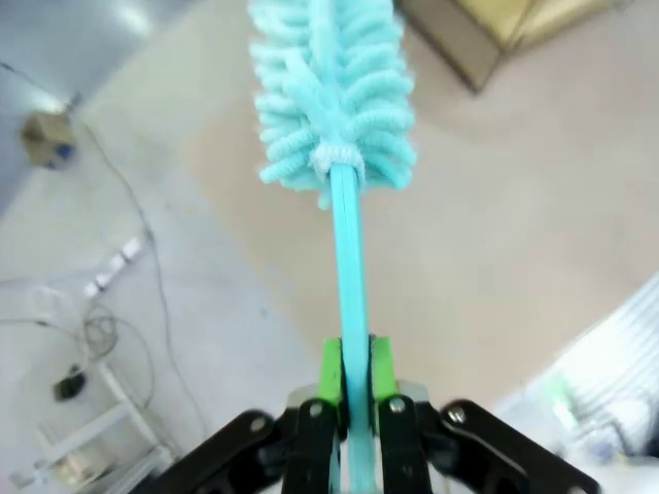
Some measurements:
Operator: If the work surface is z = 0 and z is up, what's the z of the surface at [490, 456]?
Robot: 417 mm
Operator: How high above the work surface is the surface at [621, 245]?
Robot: 0 mm
